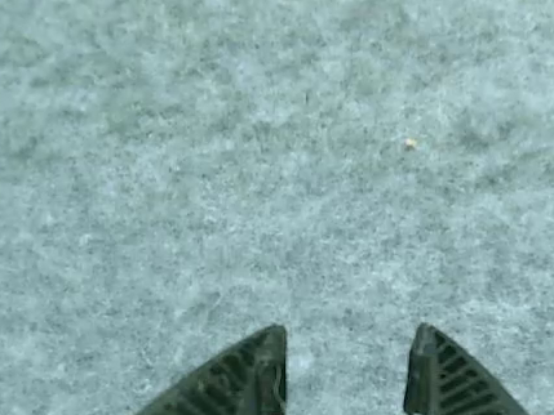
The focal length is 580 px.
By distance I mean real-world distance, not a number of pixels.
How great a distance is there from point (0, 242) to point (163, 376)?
2.41 inches

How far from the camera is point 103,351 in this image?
0.17m

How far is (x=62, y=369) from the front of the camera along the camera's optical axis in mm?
166

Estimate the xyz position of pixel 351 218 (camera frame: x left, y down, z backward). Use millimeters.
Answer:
(-22, 3, -167)

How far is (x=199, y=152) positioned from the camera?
175mm

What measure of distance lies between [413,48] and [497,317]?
0.08 metres

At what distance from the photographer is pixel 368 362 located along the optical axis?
0.521ft

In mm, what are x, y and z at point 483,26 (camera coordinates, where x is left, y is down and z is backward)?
(-63, -55, -176)

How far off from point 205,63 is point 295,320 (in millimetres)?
82

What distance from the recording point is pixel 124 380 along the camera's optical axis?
16.4 centimetres

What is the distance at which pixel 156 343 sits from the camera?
165 millimetres

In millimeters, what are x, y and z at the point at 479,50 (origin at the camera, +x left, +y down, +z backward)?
(-61, -47, -174)

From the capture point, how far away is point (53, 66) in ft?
0.60

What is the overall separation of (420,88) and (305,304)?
0.07 meters

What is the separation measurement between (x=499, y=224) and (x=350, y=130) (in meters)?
0.05

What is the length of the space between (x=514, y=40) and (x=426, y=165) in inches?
1.90

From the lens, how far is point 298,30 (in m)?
0.18

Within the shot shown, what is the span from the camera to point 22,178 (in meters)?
0.18
